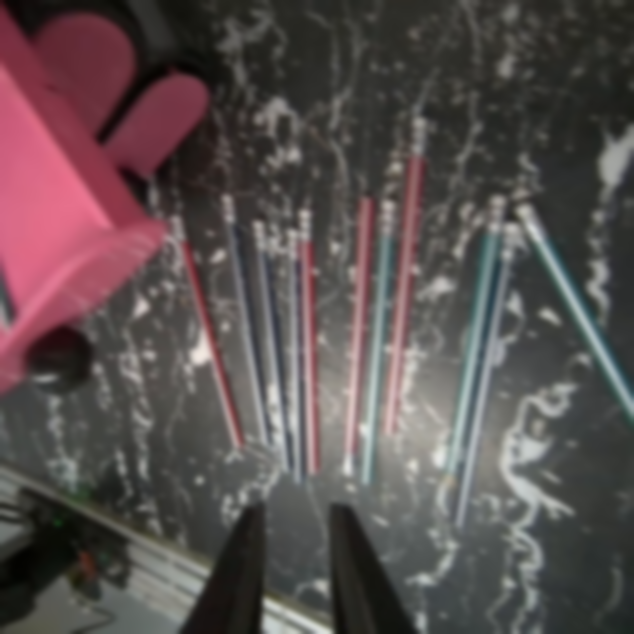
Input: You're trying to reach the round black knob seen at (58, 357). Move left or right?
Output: left
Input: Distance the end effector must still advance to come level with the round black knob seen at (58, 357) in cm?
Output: 7.6
